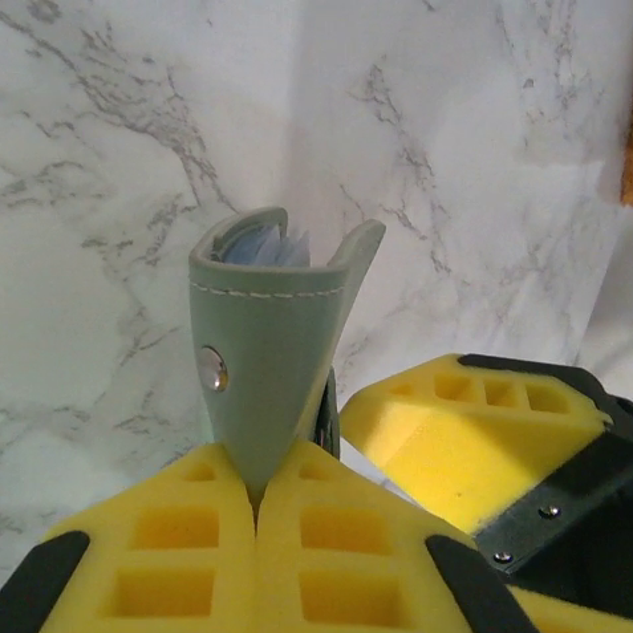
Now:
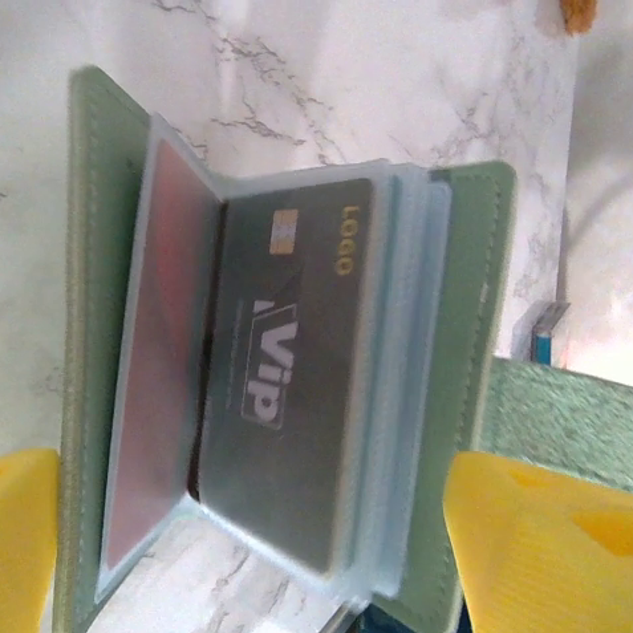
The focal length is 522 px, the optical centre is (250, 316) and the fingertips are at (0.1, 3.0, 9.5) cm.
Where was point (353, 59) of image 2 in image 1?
[475, 184]
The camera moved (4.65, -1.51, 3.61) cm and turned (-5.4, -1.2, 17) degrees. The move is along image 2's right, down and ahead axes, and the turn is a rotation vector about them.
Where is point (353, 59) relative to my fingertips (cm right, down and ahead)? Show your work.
Same point in image 1: (475, 184)
Lens distortion: small
Corrected for the turn = (475, 184) rotated by (5.4, 1.2, -17) degrees = (438, 64)
Parallax in x = 438 - 353 = 85 px
Pixels from centre = 438 - 250 = 188 px
Depth = (focal length × move right - pixels from centre × move ahead) / parallax = (522 × 4.65 - 188 × 3.61) / 85 = (2427.3 - 678.68) / 85 = 1748.62 / 85 = 20.6 cm
Right of the camera ≈ 4.1 cm
Down from the camera ≈ -10.3 cm
Offset = (right, down, depth) - fingertips = (4.1, -10.3, 20.6) - (0.1, 3.0, 9.5) = (4.0, -13.3, 11.1) cm
Between the fingers? no
